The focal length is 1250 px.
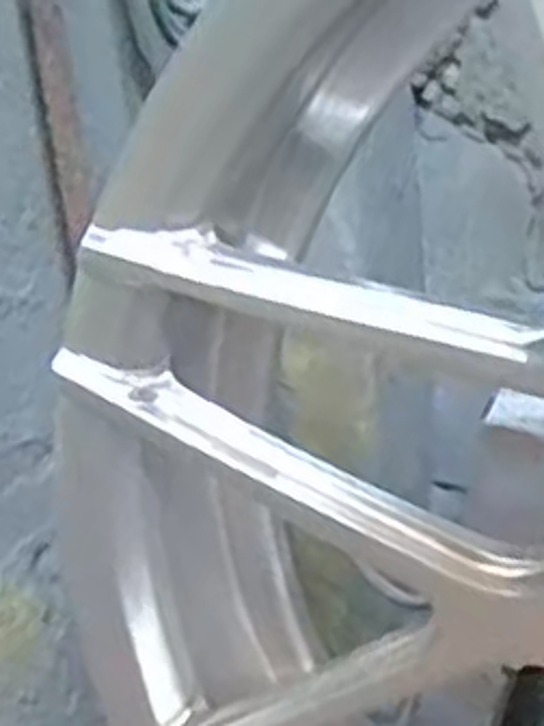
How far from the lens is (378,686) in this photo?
1.376ft

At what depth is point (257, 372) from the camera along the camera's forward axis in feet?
1.528

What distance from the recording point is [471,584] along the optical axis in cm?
39.1

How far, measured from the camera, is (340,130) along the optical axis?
0.412 m

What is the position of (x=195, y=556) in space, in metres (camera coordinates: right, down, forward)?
(-0.028, 0.071, 0.462)

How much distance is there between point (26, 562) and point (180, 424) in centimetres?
47.1

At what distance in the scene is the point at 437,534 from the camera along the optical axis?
39.5cm

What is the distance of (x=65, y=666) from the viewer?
88.5 cm

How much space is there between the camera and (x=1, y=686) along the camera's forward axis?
0.821 metres

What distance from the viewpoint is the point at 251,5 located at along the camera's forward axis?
329 millimetres

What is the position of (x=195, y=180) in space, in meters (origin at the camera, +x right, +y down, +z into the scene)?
(-0.022, -0.053, 0.369)

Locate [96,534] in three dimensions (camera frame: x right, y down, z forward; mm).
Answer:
(-61, 59, 432)

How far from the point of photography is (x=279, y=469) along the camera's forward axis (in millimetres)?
399
